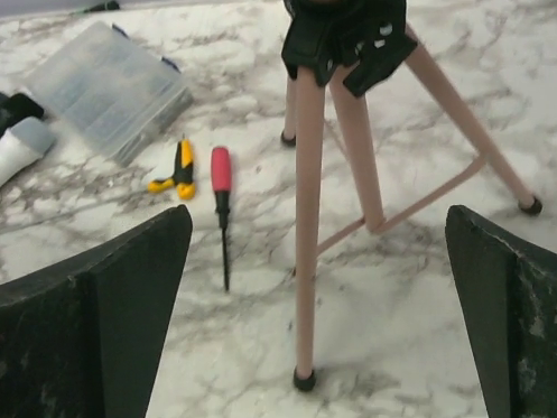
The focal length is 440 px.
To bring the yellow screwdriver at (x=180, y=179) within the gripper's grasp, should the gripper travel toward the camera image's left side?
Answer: yes
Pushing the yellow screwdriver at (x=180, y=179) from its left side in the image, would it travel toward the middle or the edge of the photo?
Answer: the middle
